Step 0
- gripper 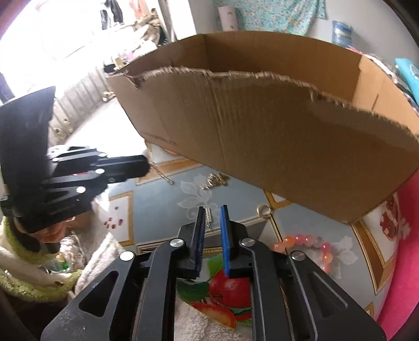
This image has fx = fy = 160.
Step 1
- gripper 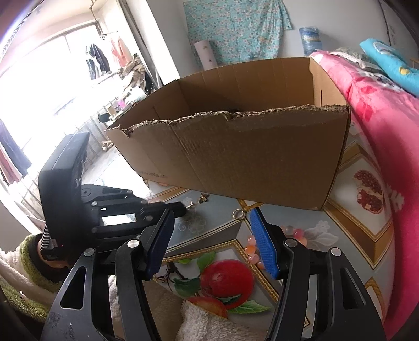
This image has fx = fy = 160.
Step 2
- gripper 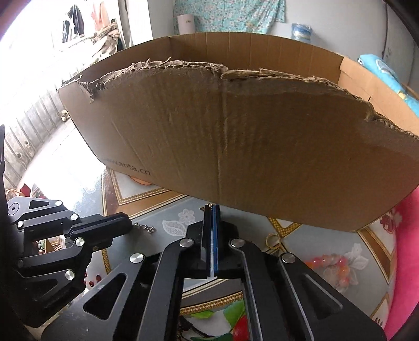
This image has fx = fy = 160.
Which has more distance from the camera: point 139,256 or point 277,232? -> Point 277,232.
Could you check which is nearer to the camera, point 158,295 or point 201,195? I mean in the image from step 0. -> Point 158,295.
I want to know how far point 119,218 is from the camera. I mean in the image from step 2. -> Around 110 millimeters.
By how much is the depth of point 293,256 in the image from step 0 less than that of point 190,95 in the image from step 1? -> 284 millimeters.
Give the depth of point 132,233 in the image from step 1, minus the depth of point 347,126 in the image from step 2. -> 95 millimeters.
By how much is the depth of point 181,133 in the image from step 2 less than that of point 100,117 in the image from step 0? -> 1396 millimeters.
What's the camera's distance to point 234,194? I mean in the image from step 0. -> Around 168 millimeters.
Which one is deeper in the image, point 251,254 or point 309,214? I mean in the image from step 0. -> Point 309,214.
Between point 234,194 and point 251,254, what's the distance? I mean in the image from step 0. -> Around 98 millimeters.
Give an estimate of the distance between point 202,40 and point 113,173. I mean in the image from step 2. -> Around 243 millimeters.
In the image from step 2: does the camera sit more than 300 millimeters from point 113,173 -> No.
